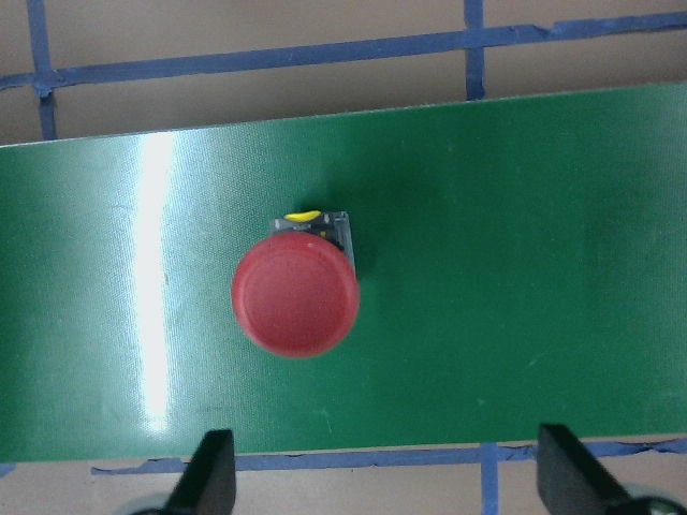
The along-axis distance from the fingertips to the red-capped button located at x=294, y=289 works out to 0.7 in.
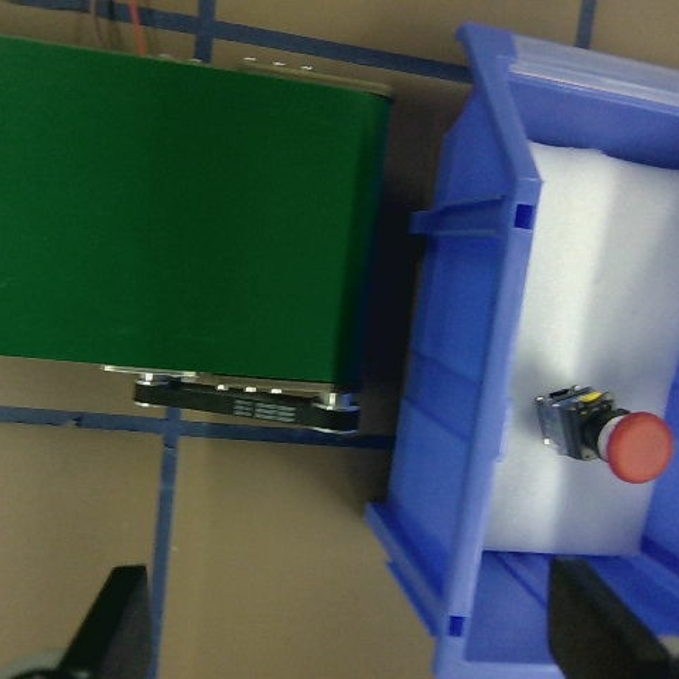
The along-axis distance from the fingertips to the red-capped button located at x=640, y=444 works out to 7.0 in.
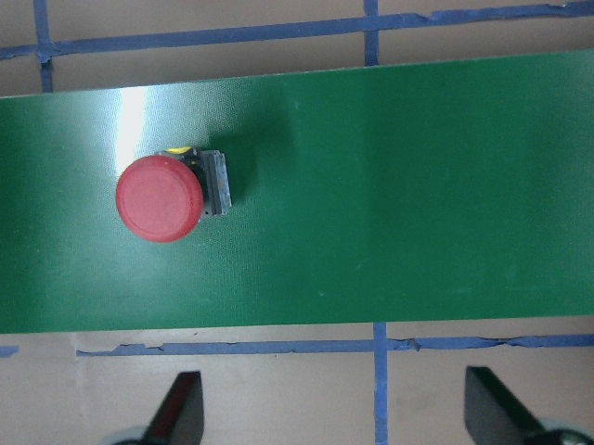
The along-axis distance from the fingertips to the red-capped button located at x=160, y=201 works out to 1.6 in.
